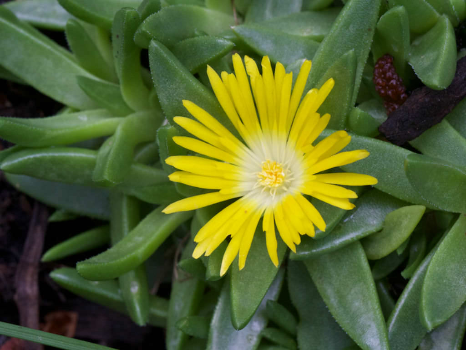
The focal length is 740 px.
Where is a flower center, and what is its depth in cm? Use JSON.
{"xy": [273, 176], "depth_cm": 15.6}
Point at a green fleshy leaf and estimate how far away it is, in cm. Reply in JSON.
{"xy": [137, 275], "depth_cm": 17.4}
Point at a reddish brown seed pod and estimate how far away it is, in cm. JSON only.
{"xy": [388, 83], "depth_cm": 15.7}
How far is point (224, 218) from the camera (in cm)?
14.8
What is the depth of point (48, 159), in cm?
16.9
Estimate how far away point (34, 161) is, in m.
0.169
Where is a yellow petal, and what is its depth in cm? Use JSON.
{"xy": [245, 86], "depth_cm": 14.6}
